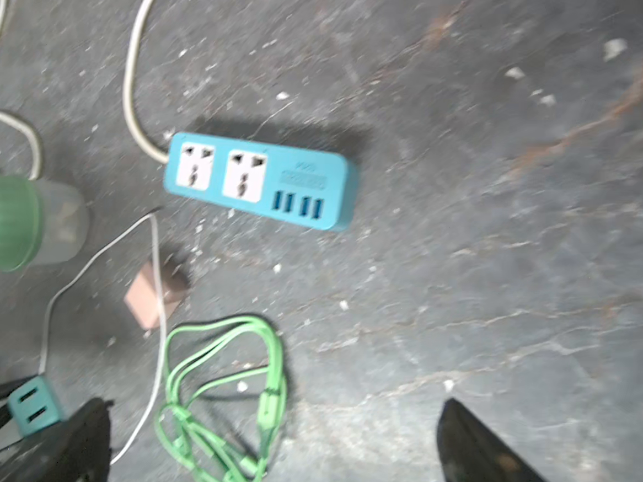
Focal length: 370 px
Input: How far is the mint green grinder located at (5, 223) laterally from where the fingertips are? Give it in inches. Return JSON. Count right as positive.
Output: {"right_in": -9.6}
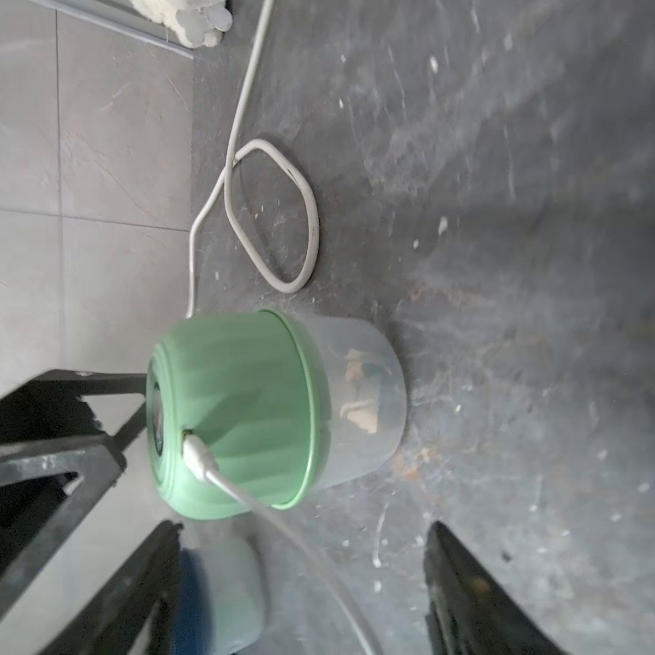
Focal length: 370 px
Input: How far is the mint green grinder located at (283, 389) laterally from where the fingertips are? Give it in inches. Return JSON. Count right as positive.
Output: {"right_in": -0.4}
